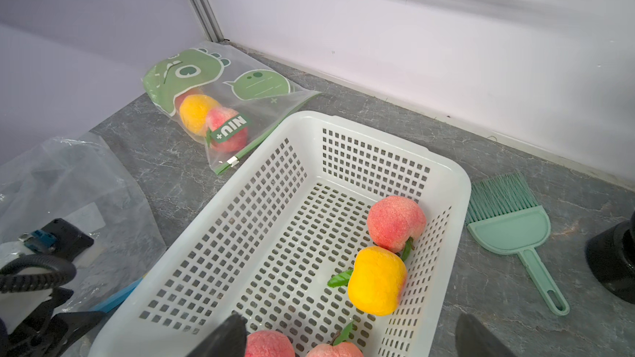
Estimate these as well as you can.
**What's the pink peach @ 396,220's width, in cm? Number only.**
7.2

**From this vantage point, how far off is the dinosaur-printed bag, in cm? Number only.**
46.3

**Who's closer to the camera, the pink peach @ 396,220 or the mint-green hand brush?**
pink peach

